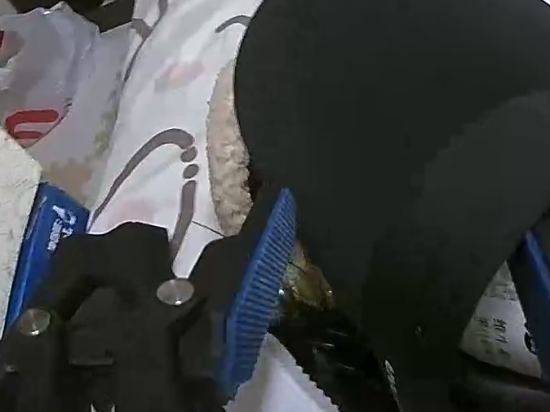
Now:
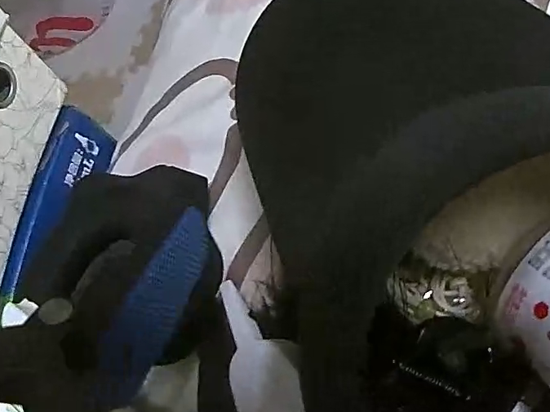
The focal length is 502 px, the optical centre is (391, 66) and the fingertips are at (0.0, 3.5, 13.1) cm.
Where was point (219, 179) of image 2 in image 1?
[179, 228]
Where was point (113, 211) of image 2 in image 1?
[92, 263]
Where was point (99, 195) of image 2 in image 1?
[80, 252]
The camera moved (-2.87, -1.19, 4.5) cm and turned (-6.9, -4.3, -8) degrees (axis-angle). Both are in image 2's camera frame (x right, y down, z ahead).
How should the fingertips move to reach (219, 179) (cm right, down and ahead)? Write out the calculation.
Same point in image 1: (179, 228)
Lens distortion: too large to triangulate
Estimated depth ≈ 25.9 cm
Right of the camera ≈ -9.4 cm
Down from the camera ≈ 6.2 cm
From the fingertips = (right, down, depth) − fingertips = (-9.4, 6.2, 25.9) − (0.0, 3.5, 13.1) = (-9.4, 2.7, 12.8) cm
Between the fingers? no
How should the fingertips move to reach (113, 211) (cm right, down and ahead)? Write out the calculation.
Same point in image 1: (92, 263)
Lens distortion: too large to triangulate
Estimated depth ≈ 21.8 cm
Right of the camera ≈ -14.0 cm
Down from the camera ≈ 7.3 cm
From the fingertips = (right, down, depth) − fingertips = (-14.0, 7.3, 21.8) − (0.0, 3.5, 13.1) = (-14.0, 3.8, 8.7) cm
Between the fingers? no
